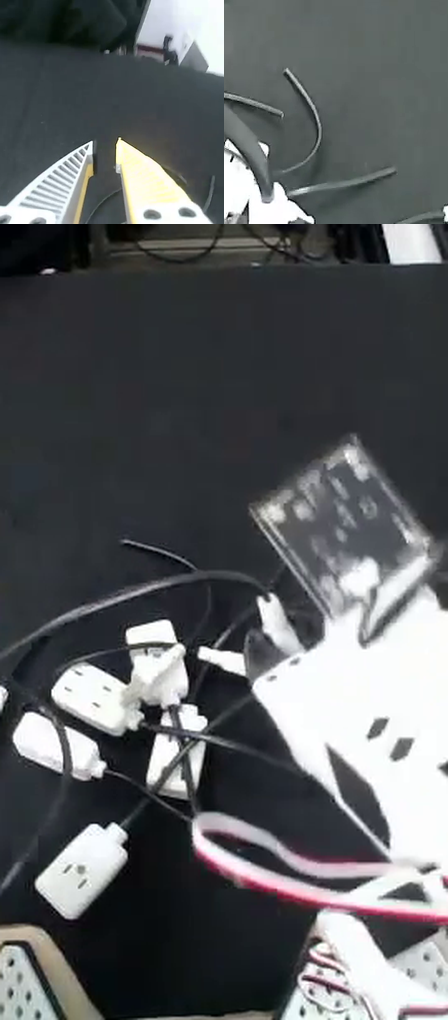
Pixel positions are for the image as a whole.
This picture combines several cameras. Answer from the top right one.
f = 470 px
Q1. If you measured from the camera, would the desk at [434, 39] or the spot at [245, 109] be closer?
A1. spot at [245, 109]

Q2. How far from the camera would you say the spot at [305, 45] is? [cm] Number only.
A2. 37.2

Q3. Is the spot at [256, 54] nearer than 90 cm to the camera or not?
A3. yes

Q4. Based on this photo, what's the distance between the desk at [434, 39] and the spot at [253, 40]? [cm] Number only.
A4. 14.7

